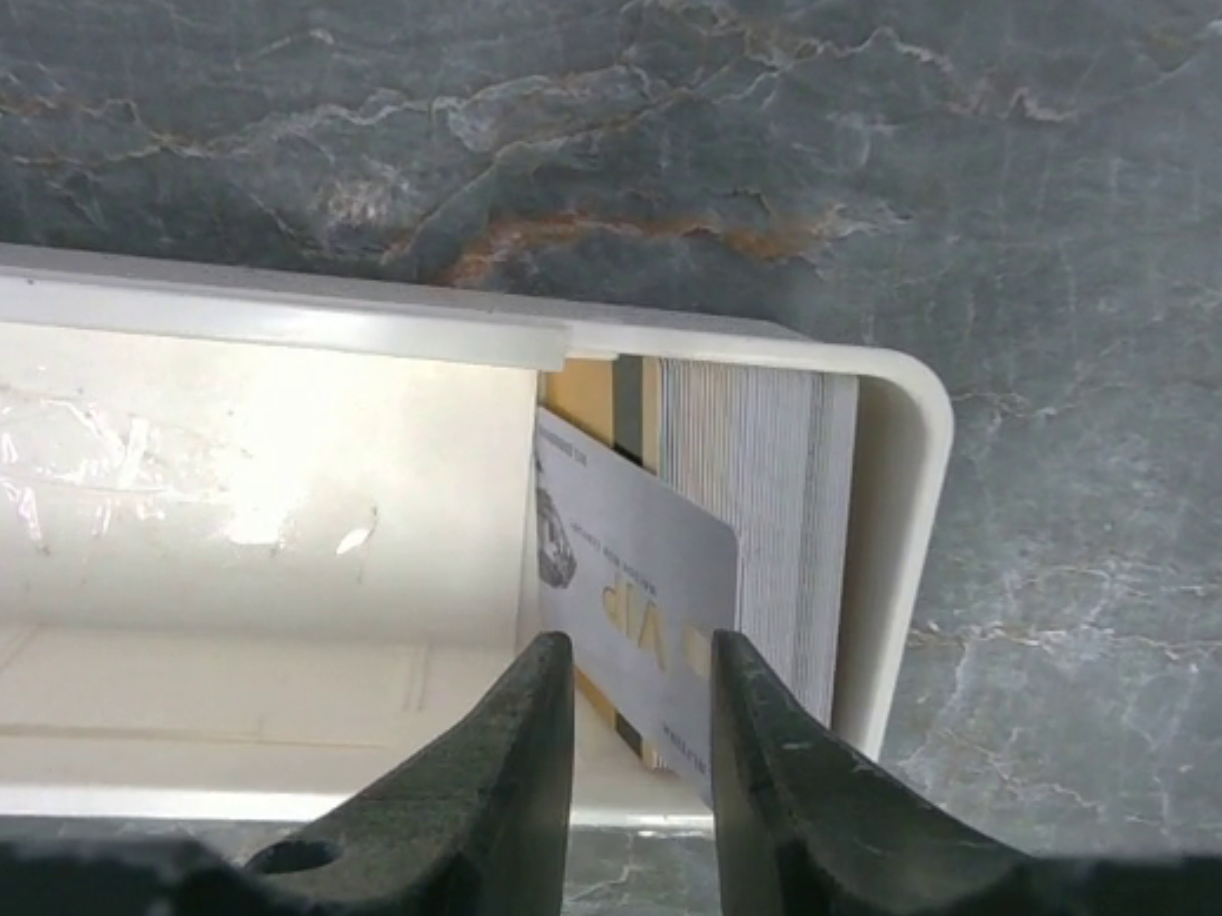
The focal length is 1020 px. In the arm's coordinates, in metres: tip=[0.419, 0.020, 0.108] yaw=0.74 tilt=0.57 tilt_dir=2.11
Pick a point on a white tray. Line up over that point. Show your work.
White tray: pixel (83, 509)
Where the gripper would land: (606, 535)
Offset right in the image ≈ -0.110 m
Offset up in the image ≈ 0.000 m
Image right, in the arm's axes = (cos(yaw), sin(yaw)) = (cos(0.74), sin(0.74)) = (0.738, 0.674)
Image up, in the arm's axes = (-sin(yaw), cos(yaw)) = (-0.674, 0.738)
Move = offset right * image right + offset up * image up = -0.110 * (0.738, 0.674) + 0.000 * (-0.674, 0.738) = (-0.081, -0.074) m
Goal = tip + move = (0.419, 0.020) + (-0.081, -0.074) = (0.338, -0.054) m
Length of the move = sqrt((-0.081)^2 + (-0.074)^2) = 0.110 m
Lined up already (within 0.02 m)? 0.110 >= 0.02, so no
